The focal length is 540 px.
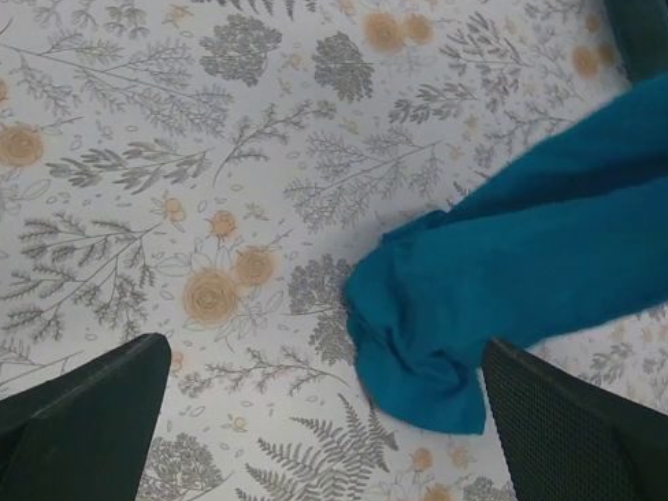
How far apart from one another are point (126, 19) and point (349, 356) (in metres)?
0.303

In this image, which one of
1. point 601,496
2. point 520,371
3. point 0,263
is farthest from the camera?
point 0,263

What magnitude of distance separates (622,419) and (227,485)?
1.108 feet

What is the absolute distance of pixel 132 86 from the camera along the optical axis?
39.0 centimetres

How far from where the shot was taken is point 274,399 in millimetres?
394

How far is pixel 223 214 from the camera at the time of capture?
1.322ft

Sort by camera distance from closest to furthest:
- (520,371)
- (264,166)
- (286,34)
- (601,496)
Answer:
(601,496) → (520,371) → (264,166) → (286,34)

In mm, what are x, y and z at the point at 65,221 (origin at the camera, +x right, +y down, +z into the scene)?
(-179, -19, 355)

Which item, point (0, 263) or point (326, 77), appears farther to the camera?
point (326, 77)

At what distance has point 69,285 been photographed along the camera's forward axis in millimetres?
349

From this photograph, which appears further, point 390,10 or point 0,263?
point 390,10

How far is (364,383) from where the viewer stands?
1.404ft

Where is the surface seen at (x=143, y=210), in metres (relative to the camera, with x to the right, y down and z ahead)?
(-0.135, -0.028, 0.378)

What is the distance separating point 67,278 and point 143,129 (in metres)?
0.119

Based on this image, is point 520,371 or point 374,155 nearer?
point 520,371

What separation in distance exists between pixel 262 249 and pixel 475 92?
10.84 inches

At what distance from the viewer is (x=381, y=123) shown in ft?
1.571

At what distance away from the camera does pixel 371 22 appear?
1.619ft

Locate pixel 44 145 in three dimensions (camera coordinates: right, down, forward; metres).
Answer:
(-0.193, -0.070, 0.358)

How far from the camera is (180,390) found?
36.6cm

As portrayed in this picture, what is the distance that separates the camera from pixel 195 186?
39.7cm

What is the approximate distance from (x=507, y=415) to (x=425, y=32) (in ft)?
1.525

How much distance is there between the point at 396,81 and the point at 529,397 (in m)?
0.423
